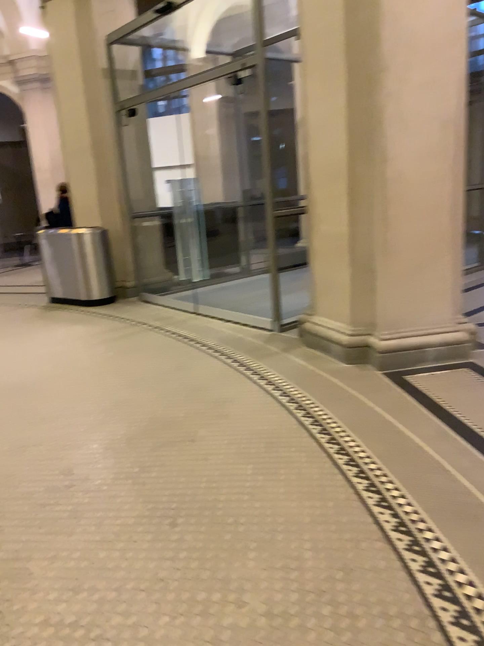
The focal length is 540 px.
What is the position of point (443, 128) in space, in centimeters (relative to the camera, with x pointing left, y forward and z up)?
(-144, 381, 133)

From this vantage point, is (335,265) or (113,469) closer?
(113,469)

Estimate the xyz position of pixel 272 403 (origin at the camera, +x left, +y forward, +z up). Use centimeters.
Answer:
(-21, 353, -58)

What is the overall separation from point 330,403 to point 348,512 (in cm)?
118

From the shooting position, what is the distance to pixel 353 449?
2.86 m

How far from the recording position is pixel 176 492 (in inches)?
101

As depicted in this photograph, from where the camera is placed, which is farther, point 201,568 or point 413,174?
point 413,174

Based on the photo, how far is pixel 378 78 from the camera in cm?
360

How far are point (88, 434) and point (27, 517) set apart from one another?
837 mm

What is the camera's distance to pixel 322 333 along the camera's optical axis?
441cm

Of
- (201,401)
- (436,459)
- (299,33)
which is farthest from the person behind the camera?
(299,33)

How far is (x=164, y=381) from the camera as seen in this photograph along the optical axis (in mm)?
4074

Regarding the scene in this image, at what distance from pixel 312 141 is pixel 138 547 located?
3.14 m

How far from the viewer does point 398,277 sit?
395cm

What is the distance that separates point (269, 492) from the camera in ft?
8.28

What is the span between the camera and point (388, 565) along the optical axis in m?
1.98

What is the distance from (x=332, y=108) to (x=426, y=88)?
2.09 ft

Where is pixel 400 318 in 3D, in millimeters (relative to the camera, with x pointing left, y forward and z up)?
(-1208, 4043, -16)

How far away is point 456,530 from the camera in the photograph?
7.09 feet

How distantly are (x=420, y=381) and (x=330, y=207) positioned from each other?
4.80 ft

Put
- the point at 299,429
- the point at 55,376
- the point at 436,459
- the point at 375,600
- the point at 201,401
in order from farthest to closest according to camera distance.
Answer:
the point at 55,376 > the point at 201,401 > the point at 299,429 > the point at 436,459 > the point at 375,600

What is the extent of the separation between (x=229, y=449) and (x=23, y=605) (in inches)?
51.0

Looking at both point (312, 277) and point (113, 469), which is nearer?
point (113, 469)
